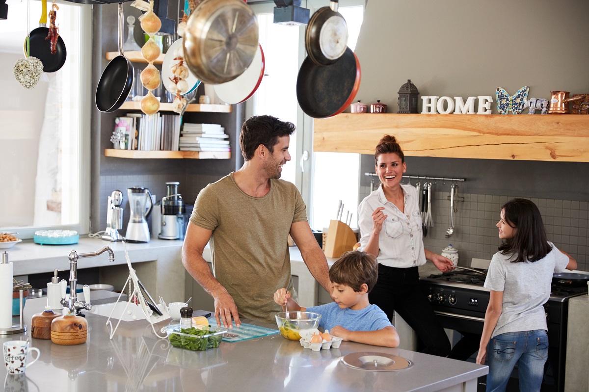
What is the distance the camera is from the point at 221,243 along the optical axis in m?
3.07

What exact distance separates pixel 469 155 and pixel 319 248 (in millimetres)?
1305

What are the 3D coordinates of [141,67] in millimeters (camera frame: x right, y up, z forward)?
(-1161, 976, 5328)

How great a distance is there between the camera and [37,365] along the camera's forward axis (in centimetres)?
214

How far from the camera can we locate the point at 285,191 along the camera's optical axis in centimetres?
316

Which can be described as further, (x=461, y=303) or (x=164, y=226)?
(x=164, y=226)

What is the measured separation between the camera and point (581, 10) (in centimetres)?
378

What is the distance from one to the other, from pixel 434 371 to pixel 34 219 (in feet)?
11.8

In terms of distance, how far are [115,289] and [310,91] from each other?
321 cm

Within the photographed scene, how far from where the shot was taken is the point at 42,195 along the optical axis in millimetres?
4973

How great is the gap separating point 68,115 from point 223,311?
2.98 m

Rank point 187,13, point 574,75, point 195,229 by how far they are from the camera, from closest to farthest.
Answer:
point 187,13
point 195,229
point 574,75

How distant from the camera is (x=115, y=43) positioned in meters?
5.19

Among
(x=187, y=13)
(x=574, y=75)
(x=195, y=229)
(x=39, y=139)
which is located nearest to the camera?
(x=187, y=13)

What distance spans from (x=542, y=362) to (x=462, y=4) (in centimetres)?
208

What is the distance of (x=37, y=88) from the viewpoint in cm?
493

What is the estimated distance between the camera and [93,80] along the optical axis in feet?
16.8

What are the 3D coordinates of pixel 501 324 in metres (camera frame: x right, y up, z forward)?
(1.01, -0.62, 3.41)

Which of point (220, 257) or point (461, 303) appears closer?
point (220, 257)

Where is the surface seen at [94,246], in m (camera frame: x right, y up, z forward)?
(-1.34, -0.34, 4.71)

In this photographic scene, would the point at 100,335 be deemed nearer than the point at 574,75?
Yes

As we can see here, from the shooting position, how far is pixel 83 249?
4.58 m

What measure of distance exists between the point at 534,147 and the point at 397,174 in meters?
0.74
